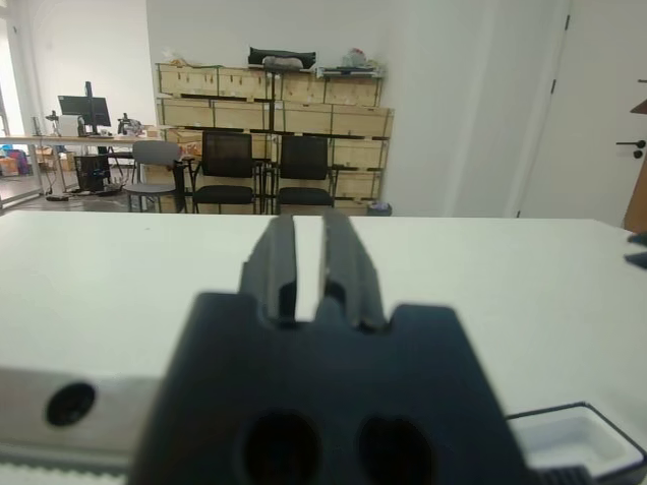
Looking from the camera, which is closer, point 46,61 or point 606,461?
point 606,461

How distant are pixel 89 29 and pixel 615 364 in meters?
4.202

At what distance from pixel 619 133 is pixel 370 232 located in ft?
8.161

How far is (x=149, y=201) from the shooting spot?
2.090 metres

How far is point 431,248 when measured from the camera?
53.0cm

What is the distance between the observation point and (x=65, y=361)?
0.228 metres

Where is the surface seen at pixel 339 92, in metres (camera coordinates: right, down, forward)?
(0.131, -1.273, 2.552)

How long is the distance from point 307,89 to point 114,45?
2.099 m

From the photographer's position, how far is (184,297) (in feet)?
1.082

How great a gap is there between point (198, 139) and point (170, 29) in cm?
101.0

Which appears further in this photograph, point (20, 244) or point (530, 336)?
point (20, 244)

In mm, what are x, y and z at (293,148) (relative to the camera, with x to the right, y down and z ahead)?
(-237, -737, 2353)

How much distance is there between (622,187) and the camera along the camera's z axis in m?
2.046

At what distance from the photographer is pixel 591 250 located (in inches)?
22.99

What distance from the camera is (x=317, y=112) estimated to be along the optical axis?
244.8 cm

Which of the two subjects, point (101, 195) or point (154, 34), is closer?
point (154, 34)

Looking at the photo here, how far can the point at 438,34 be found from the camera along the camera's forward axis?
2445 mm
